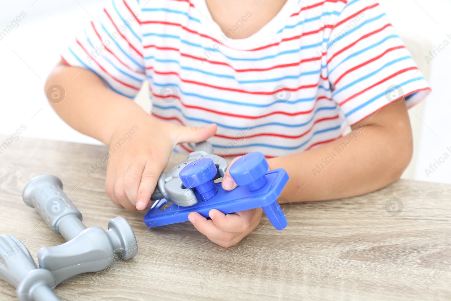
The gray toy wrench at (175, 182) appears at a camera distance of 527 millimetres.
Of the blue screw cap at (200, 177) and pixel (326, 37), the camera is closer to the blue screw cap at (200, 177).
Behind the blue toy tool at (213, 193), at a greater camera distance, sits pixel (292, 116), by 243 millimetres.
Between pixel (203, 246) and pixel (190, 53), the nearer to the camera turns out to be pixel (203, 246).
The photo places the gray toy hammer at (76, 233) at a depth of 506 millimetres.
